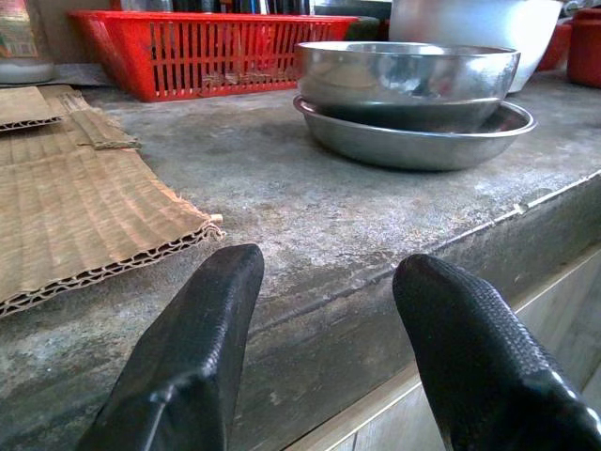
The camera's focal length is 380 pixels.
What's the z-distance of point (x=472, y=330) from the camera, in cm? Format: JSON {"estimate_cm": 6.7}
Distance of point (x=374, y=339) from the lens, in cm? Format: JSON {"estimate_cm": 16.7}
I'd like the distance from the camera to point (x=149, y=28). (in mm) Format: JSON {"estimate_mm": 361}
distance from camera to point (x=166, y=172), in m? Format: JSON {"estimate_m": 0.233}
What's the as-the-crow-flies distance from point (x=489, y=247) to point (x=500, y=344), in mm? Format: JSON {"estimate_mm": 151}
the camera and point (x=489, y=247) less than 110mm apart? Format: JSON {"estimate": false}
